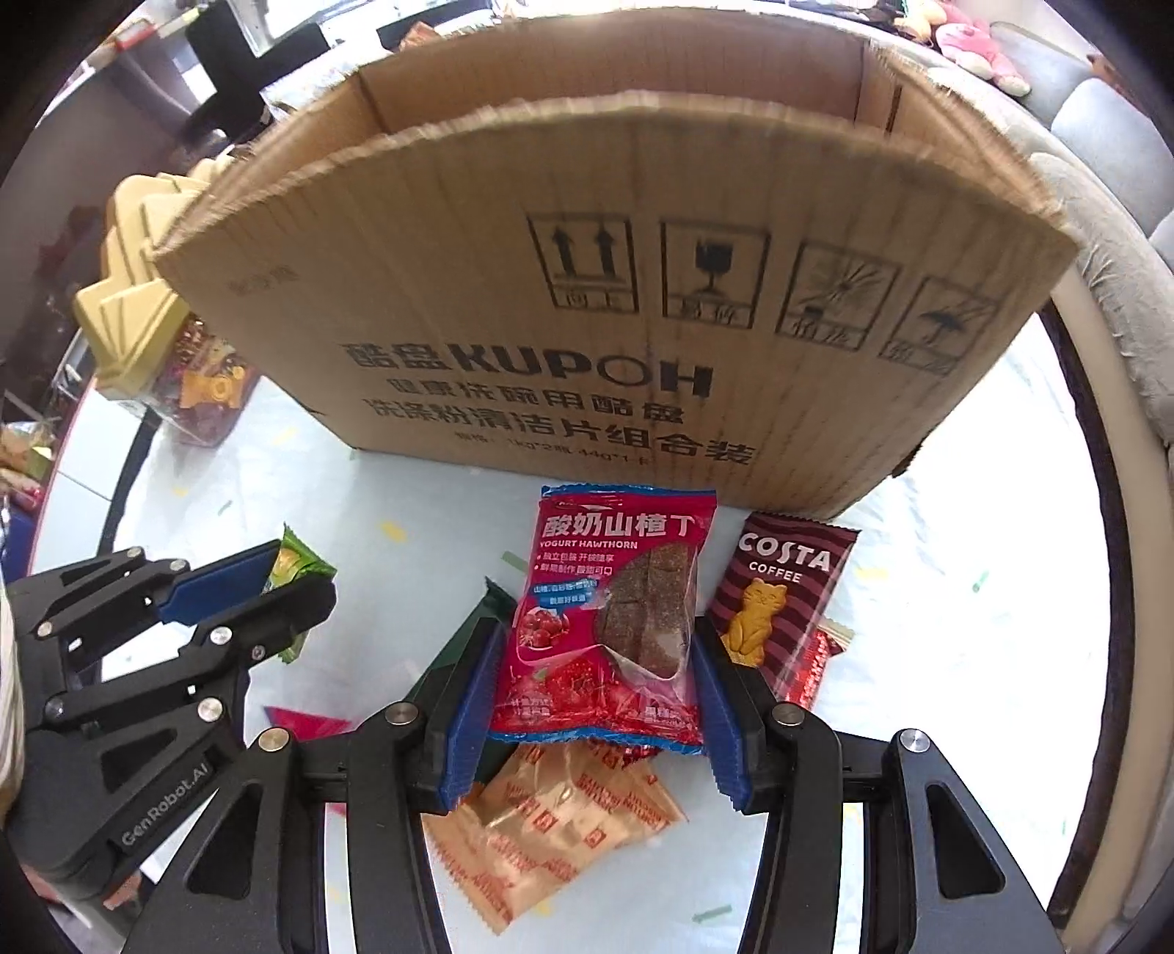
To fit around the red yogurt hawthorn packet @ (596, 650), the fingers should spread 4.5 centimetres.
Comparing the orange foil packet @ (560, 806) and the striped Costa coffee packet @ (784, 568), the smaller distance from the camera belongs to the orange foil packet.
